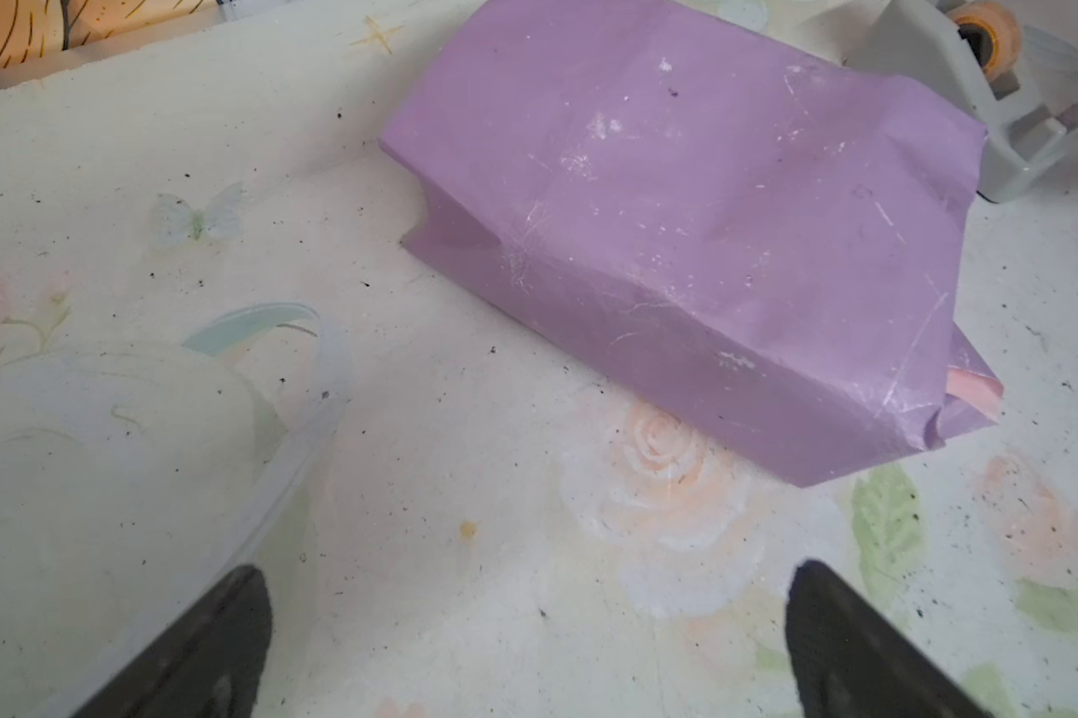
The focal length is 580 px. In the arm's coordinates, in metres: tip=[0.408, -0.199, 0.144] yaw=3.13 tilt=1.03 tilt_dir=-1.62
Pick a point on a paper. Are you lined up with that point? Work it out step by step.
Paper: pixel (691, 205)
Spot straight below the gripper: (508, 638)
Offset right in the image ≈ 0.062 m
Offset up in the image ≈ 0.121 m
Image right, in the arm's axes = (cos(yaw), sin(yaw)) = (cos(3.13), sin(3.13)) = (-1.000, 0.012)
Image up, in the arm's axes = (-sin(yaw), cos(yaw)) = (-0.012, -1.000)
Move = offset right · image right + offset up · image up = 0.062 · (-1.000, 0.012) + 0.121 · (-0.012, -1.000) = (-0.063, -0.120) m
Target = tip + move = (0.408, -0.199) + (-0.063, -0.120) = (0.345, -0.319) m
Length of the move = √((-0.063)² + (-0.120)²) = 0.136 m
Lined up (within 0.02 m)? 0.136 ≥ 0.02, so no
